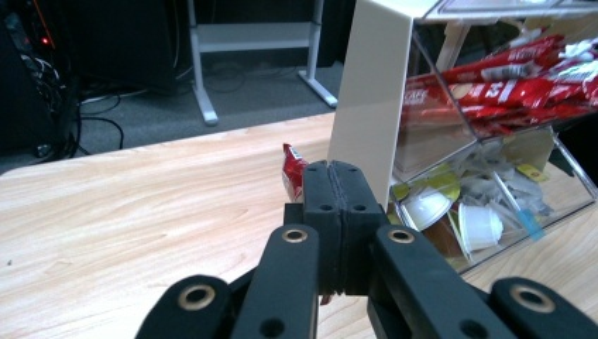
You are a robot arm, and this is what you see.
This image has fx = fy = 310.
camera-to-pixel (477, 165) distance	36.8 cm
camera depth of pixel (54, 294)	28.9 cm
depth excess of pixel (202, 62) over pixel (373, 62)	188.6 cm
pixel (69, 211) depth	35.9 cm
